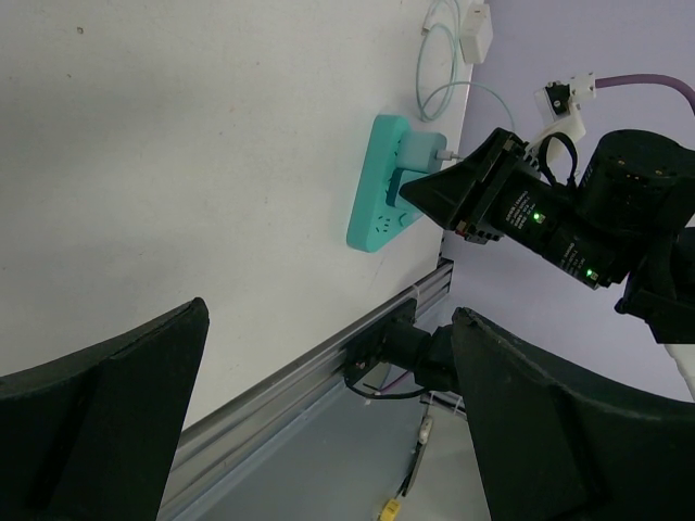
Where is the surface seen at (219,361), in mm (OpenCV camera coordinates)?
(-106, 83, 357)

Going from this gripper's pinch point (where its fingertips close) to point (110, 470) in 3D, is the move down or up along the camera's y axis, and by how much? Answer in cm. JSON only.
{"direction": "down", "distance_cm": 2.6}

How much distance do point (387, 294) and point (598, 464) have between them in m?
0.563

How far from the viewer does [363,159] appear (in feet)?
1.524

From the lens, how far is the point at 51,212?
0.218 metres

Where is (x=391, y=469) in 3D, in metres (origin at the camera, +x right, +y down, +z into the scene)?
(0.097, 0.440, 0.901)

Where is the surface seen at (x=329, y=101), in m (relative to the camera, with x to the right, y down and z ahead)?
(-0.015, -0.149, 0.389)

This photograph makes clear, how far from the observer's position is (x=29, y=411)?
67mm

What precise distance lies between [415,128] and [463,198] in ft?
0.692

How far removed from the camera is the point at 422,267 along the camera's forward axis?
730mm

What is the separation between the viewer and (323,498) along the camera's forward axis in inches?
24.59

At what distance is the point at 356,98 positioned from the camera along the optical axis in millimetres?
423

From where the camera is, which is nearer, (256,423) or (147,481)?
(147,481)

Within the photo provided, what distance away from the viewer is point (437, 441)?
1072 mm

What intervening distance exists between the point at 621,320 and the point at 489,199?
51.9 cm

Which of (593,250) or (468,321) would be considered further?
(593,250)

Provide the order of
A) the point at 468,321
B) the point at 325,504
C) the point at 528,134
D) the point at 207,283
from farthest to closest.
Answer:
the point at 528,134 > the point at 325,504 > the point at 207,283 > the point at 468,321

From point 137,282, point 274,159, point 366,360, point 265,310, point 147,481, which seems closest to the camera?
point 147,481

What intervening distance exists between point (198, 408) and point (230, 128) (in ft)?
0.741

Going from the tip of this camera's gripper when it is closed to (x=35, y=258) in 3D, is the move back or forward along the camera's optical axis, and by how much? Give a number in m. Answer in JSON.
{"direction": "forward", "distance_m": 0.068}

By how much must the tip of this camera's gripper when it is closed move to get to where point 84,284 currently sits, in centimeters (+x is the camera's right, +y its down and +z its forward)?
(-14.5, -0.5, 9.3)

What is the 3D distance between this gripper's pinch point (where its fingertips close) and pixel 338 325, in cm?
37.5

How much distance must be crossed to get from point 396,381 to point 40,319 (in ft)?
2.001

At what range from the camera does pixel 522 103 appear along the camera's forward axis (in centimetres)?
71.9

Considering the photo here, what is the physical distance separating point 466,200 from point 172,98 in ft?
0.833

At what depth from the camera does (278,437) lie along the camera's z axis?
465 millimetres

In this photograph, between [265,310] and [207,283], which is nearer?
[207,283]
